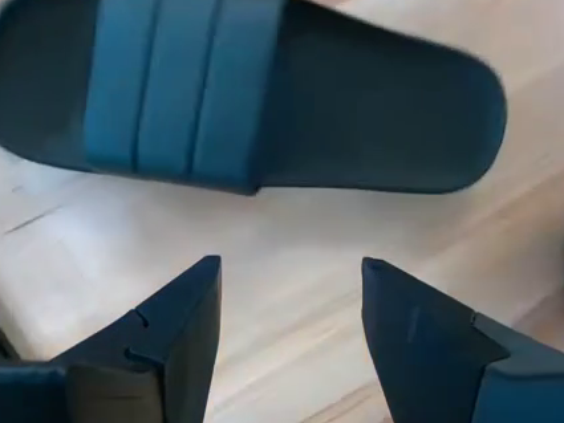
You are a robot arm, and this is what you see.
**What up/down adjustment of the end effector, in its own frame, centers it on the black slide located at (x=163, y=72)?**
4.6 centimeters up

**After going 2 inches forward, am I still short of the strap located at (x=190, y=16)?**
yes

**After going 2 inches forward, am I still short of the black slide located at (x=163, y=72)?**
yes

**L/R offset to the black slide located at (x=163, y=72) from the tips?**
4.9 centimeters left

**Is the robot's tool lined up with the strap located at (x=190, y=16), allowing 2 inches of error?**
no

